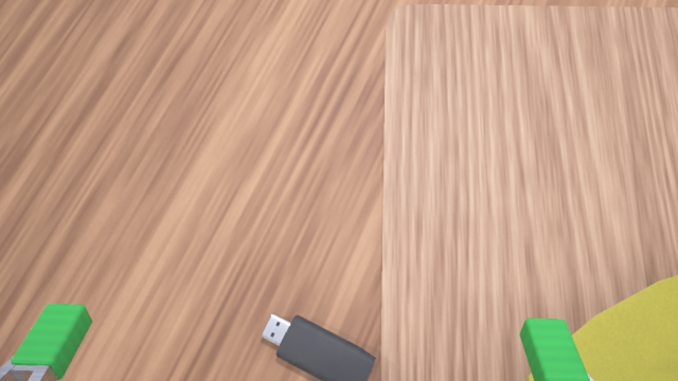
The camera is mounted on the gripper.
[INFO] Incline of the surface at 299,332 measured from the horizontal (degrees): 0
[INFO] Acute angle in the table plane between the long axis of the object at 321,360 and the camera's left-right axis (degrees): 26
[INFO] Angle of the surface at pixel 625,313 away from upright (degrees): 84
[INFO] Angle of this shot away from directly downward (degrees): 17
